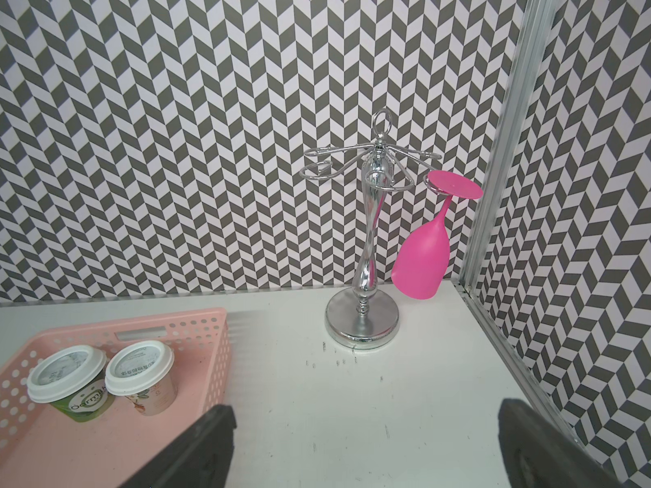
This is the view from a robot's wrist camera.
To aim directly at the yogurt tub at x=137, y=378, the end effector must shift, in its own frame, down.
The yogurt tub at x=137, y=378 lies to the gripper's left.
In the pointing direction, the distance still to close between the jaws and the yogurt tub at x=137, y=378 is 172 millimeters.
